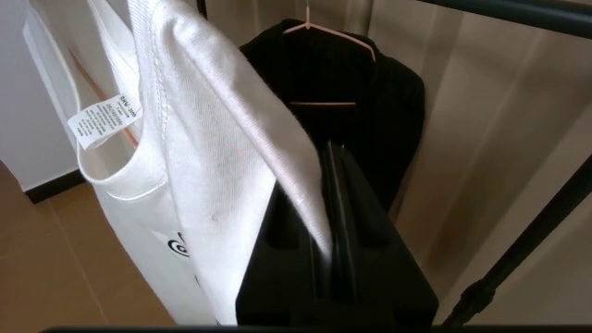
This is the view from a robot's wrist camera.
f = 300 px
Which is nearer to us in this shot, point (435, 177) or point (434, 75)?
Answer:
point (434, 75)
what depth is point (372, 16) at
Answer in centimeters.
Answer:
62.9 cm
I'd like to know the distance between point (460, 59) and point (545, 110). Answer in centimeters.
Answer:
15.8 cm
Can you tell how far point (480, 288) is from the camera? Answer in centimeters.
Answer:
40.7 cm
Which of point (567, 92) and point (460, 59) is at the greater distance from the camera?
Answer:
point (460, 59)
